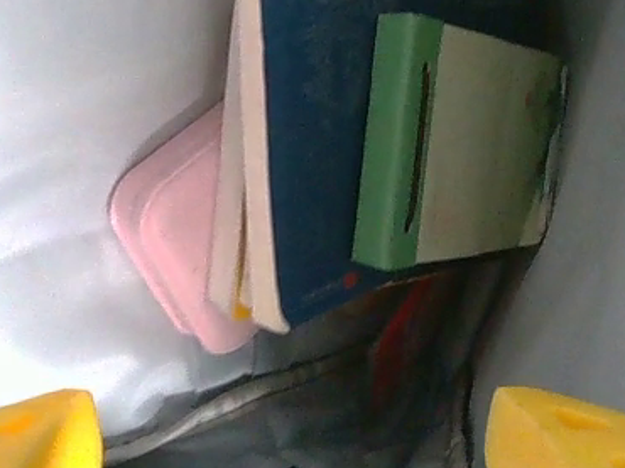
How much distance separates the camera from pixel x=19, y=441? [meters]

0.076 m

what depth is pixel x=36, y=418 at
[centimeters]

8.2 cm

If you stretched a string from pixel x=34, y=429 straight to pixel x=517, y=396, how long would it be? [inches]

2.4 in

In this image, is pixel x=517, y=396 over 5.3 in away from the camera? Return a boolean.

False

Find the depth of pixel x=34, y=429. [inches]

3.1 in

